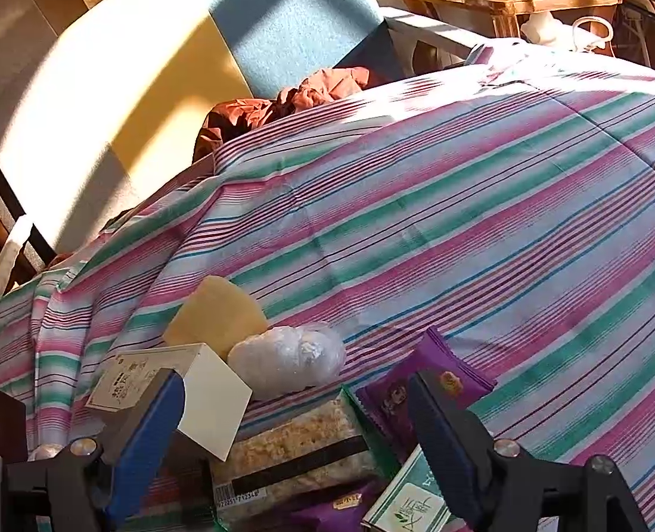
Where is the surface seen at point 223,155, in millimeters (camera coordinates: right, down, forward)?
(-115, -125, 389)

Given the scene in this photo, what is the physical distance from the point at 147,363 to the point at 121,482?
0.158 m

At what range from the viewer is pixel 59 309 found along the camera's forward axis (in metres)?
0.361

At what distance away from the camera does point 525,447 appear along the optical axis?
0.162 metres

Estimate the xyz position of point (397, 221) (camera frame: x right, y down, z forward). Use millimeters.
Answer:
(58, -37, 298)

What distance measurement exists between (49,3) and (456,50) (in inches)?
44.74

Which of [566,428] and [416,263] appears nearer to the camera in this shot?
[566,428]

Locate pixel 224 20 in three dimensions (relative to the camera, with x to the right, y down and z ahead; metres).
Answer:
(-0.221, -0.563, 0.675)

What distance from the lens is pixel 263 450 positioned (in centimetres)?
18.2

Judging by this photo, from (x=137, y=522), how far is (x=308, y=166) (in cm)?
36.2

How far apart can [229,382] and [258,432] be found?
1.75 inches

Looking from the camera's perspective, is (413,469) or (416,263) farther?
(416,263)

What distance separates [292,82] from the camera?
796 mm

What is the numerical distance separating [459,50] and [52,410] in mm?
778

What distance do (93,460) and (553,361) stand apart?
0.227m

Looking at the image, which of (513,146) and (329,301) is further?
(513,146)

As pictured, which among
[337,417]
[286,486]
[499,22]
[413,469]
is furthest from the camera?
[499,22]

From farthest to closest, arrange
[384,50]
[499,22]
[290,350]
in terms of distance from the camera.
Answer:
[384,50]
[499,22]
[290,350]

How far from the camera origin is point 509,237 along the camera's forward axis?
253 millimetres

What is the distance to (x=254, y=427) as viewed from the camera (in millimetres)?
219

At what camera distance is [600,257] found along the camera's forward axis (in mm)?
215

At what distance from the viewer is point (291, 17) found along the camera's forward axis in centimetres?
70.4

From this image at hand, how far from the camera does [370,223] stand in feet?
1.001
